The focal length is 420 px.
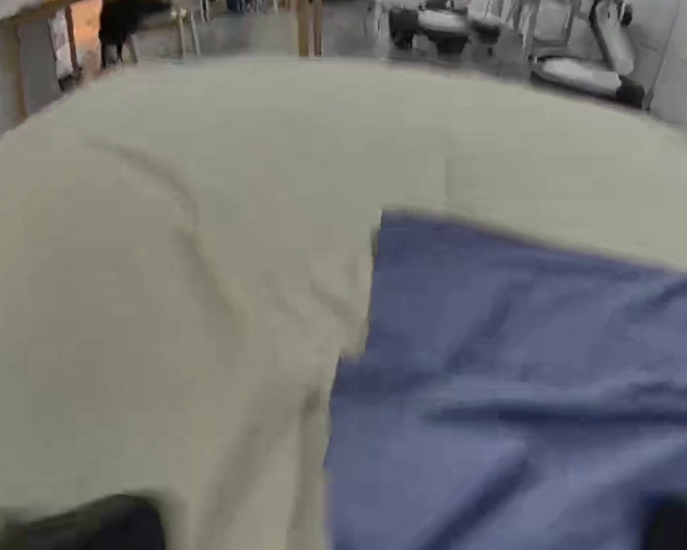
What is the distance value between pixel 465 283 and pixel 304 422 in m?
0.160

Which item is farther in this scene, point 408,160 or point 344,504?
point 408,160

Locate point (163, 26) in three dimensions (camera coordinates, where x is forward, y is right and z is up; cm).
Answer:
(236.2, -125.9, 165.4)

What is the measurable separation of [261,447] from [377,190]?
0.293m

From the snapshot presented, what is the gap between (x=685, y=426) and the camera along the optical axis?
0.202 metres

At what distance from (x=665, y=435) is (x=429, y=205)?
29.5cm

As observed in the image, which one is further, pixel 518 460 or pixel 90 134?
pixel 90 134

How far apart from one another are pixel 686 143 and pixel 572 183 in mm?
600

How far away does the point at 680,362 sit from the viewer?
0.243 meters

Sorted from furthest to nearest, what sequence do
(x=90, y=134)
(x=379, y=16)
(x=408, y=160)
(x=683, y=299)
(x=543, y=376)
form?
(x=379, y=16) > (x=90, y=134) > (x=408, y=160) > (x=683, y=299) > (x=543, y=376)

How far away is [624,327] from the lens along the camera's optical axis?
273mm

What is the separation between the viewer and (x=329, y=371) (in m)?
0.251

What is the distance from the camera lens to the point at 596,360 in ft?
0.824

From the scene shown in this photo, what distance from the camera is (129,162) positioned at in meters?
0.488

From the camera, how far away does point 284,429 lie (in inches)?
8.66

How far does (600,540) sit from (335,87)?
2.559 ft

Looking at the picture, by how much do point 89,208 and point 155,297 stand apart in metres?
0.193

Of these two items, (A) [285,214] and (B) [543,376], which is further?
(A) [285,214]

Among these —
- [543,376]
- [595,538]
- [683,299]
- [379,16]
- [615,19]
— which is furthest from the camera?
[379,16]

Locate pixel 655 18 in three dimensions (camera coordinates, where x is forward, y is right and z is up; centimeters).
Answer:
(225.8, 236.0, 210.8)

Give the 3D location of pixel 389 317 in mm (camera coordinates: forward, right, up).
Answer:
(280, 31, -29)

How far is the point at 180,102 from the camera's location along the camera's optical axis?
68.2 centimetres

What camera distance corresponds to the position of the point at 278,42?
379.5 cm
